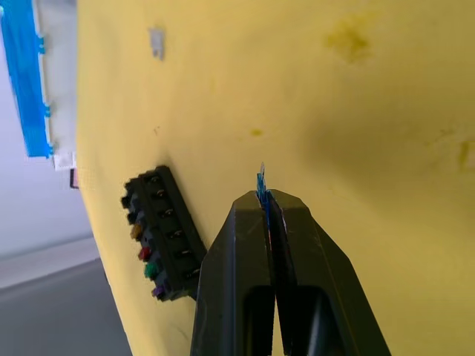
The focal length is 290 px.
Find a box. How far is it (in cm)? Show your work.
Location: (161, 231)
Endpoints: (141, 246), (194, 225)
Span in the image = sqrt((194 - 141)^2 + (246 - 225)^2) = 57 px
Physical span ≈ 4.3 cm
Distance from the camera = focal length * physical span / span in the image = 290 * 4.3 / 57 = 21.9 cm
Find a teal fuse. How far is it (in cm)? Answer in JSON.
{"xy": [260, 180], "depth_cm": 10.7}
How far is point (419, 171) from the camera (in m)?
0.077
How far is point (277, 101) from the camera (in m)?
0.115
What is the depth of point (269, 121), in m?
0.120
